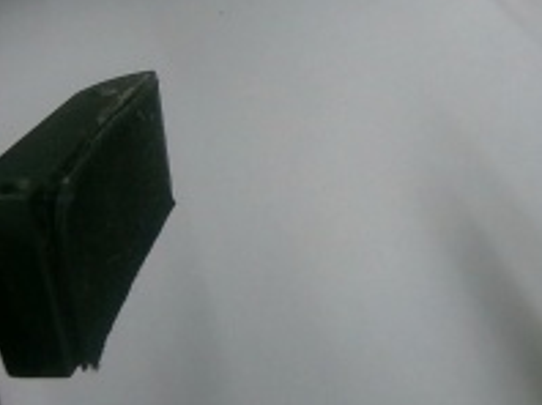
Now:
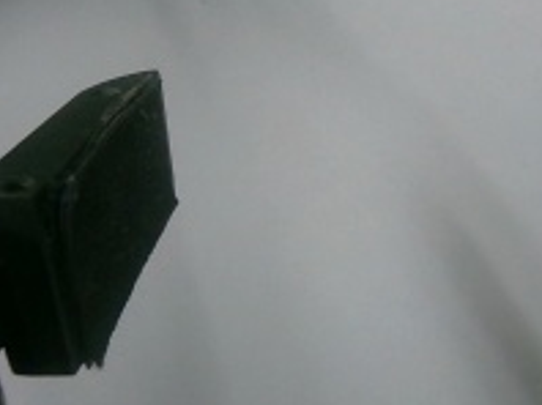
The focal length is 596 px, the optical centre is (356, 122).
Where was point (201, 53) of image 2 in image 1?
[214, 63]
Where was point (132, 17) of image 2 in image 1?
[146, 23]
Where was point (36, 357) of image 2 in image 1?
on the gripper
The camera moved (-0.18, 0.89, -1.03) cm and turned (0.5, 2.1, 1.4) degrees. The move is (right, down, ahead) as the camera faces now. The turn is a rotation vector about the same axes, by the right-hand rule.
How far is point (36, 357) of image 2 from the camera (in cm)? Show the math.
Match in image 1: it moves with the camera, so can't triangulate
Depth ≈ 7.3 cm
